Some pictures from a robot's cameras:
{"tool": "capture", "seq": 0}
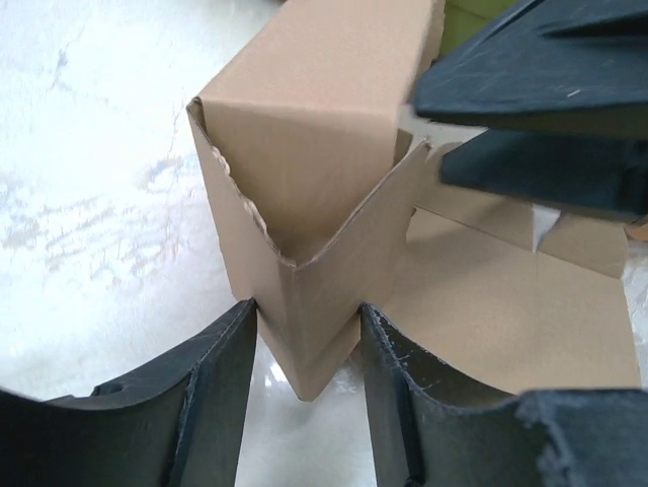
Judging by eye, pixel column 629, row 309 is 244 millimeters from the camera.
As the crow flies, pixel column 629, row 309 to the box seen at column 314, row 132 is 243 millimeters.
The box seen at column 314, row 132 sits 114 millimeters from the camera.
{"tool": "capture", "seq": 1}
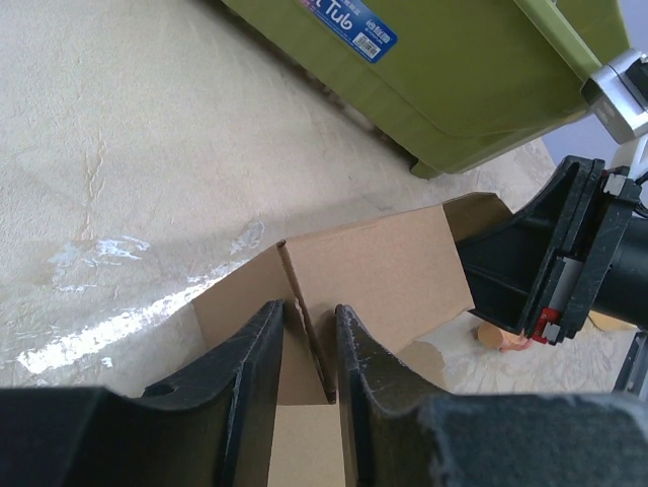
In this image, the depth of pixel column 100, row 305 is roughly 192 millimeters.
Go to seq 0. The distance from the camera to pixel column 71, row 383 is 189 millimeters.
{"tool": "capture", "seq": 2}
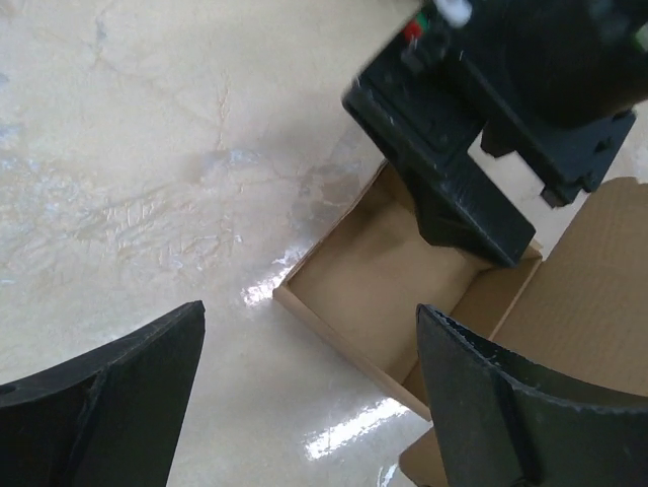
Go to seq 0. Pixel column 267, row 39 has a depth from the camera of 133 millimeters.
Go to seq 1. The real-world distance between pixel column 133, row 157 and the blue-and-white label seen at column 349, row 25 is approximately 161 millimeters.
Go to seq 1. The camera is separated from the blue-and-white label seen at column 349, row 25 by 259 millimeters.
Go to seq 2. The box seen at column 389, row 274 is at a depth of 266 millimeters.
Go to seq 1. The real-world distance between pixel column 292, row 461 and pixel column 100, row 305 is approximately 133 millimeters.
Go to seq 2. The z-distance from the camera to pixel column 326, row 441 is 236 millimeters.
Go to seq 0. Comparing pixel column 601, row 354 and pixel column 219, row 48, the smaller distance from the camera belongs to pixel column 601, row 354.
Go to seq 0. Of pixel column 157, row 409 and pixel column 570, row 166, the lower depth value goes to pixel column 157, row 409.
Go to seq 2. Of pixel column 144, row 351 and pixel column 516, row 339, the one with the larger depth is pixel column 516, row 339.
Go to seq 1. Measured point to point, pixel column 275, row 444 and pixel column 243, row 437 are 160 millimeters apart.
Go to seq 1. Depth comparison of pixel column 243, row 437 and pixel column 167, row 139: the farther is pixel column 167, row 139.
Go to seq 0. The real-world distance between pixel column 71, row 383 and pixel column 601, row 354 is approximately 269 millimeters.
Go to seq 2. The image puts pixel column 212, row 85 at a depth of 275 millimeters.
